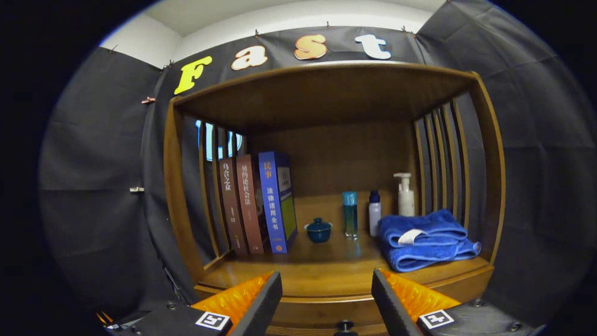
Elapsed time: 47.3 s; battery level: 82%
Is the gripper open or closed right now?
The gripper is open, with a gap between its two fingers.
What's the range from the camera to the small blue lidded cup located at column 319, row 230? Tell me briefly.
I'd estimate 0.526 metres.
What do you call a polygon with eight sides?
An octagon
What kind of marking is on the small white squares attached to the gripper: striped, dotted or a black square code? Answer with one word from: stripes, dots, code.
Code
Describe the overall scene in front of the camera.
A wooden shelf with slatted sides stands in front of black fabric, holding upright books on the left, a small lidded cup and some bottles in the middle, and a folded towel on the right. Colorful cut-out letters are fixed to the fabric above it, and two gripper fingers with orange parts reach in from the bottom.
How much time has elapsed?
47.3 s
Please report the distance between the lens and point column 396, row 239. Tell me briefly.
The depth is 0.342 metres.
